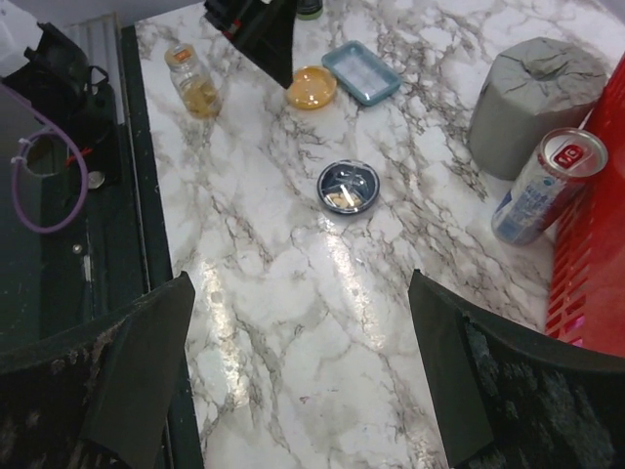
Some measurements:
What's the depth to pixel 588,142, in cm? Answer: 31.7 centimeters.
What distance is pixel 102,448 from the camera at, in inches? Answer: 3.4 inches.
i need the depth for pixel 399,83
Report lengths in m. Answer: 0.528 meters.
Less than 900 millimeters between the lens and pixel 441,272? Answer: Yes.
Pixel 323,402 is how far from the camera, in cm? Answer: 37.5 centimeters.
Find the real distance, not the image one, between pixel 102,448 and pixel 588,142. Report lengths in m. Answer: 0.383 meters.
